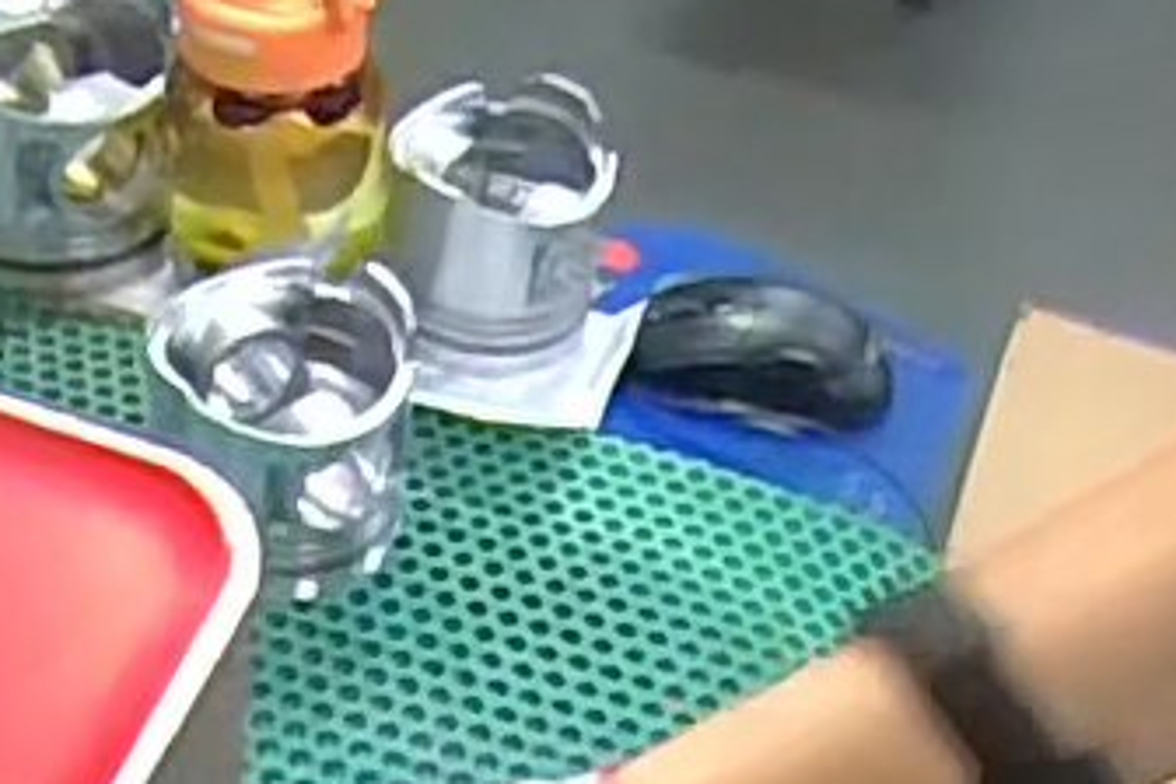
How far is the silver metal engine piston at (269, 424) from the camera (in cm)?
70.7
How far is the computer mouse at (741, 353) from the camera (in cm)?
84.2
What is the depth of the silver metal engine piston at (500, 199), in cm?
83.3
